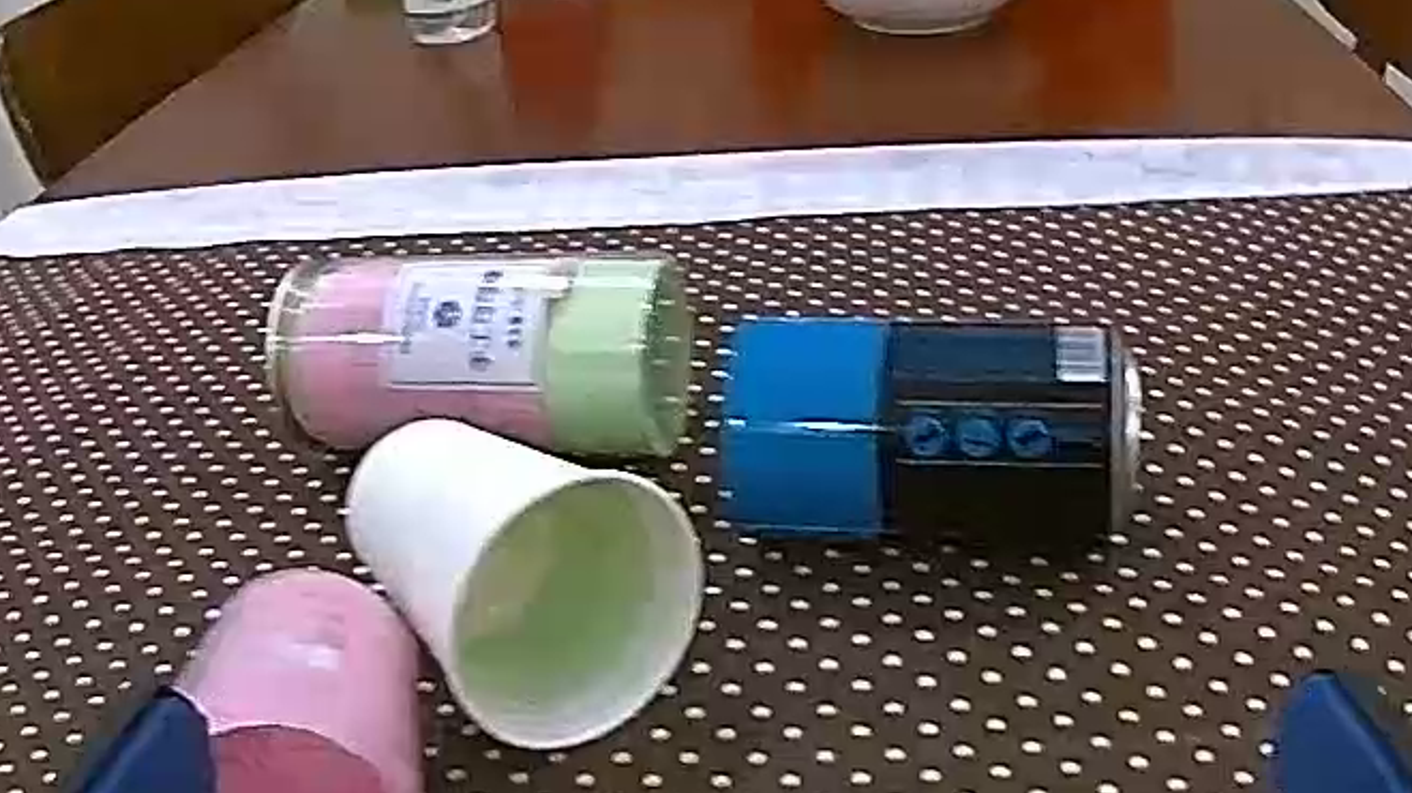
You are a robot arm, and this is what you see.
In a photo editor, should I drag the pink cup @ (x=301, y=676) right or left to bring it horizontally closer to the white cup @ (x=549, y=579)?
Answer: Right.
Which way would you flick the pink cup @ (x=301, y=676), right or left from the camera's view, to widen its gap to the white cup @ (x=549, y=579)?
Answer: Left.
